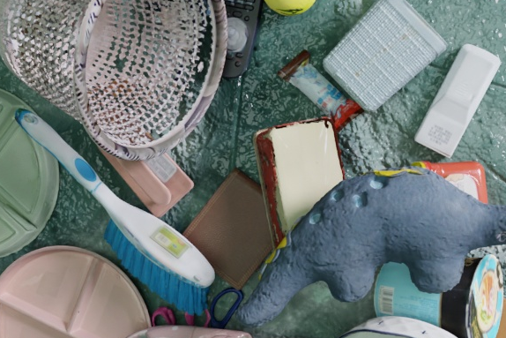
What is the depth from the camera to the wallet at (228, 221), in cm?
98.8
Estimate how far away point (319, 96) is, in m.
0.938
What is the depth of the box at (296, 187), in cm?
92.9
